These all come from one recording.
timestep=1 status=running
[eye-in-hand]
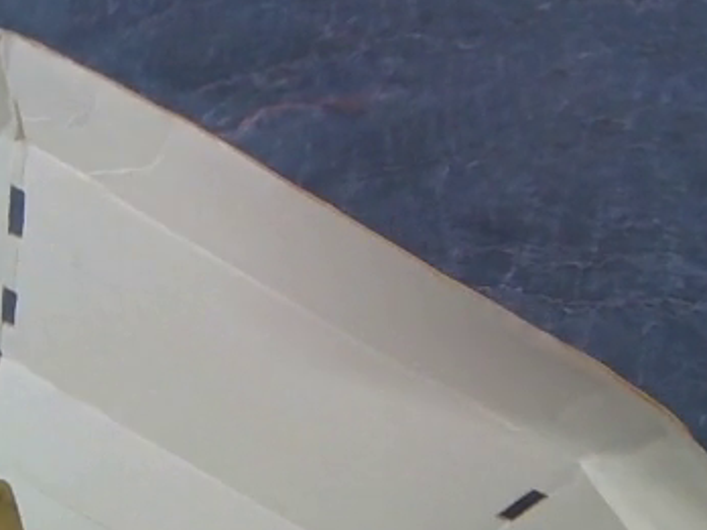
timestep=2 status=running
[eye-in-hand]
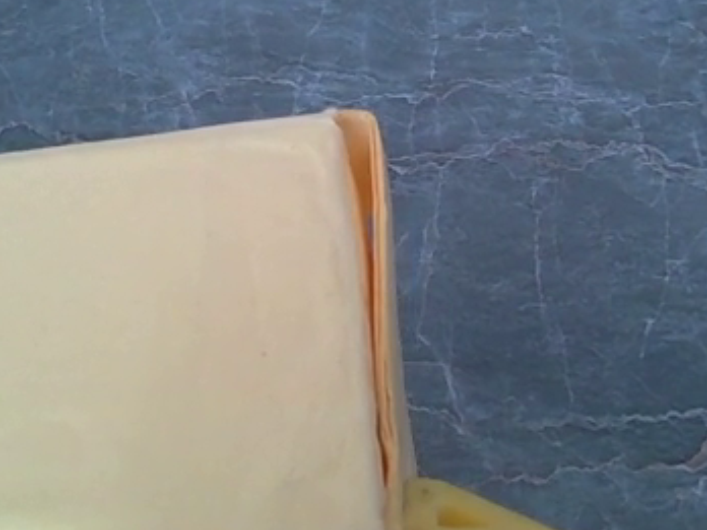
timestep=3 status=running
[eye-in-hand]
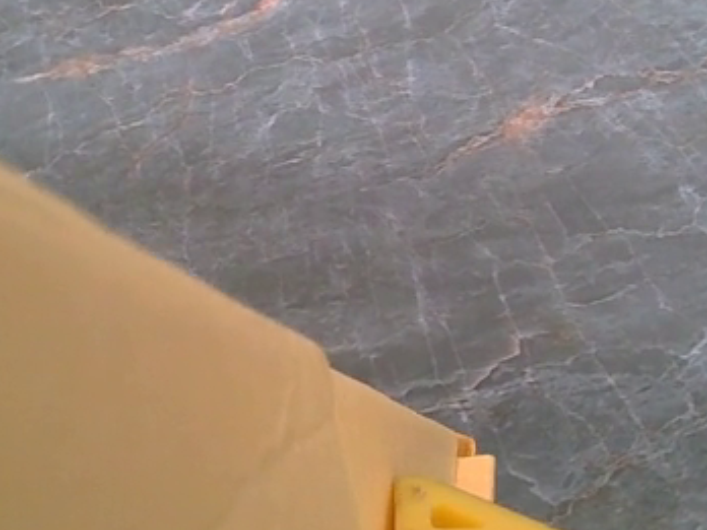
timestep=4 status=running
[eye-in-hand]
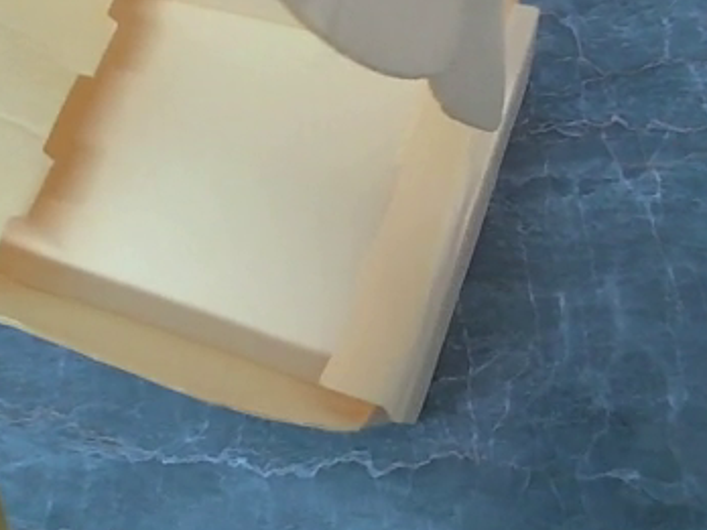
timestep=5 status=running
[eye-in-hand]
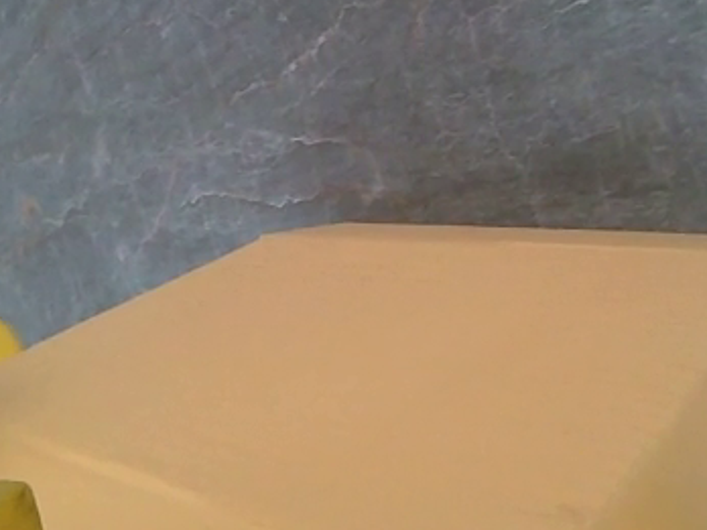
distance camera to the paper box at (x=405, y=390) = 13.4 cm
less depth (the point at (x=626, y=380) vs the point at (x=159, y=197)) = The point at (x=626, y=380)
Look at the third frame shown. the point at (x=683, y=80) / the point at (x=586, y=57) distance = 3.1 cm
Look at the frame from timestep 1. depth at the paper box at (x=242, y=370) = 19.7 cm
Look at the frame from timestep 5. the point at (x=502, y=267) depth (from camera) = 17.9 cm
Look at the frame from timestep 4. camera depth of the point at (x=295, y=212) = 22.5 cm
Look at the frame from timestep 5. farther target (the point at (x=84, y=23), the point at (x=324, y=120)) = The point at (x=84, y=23)
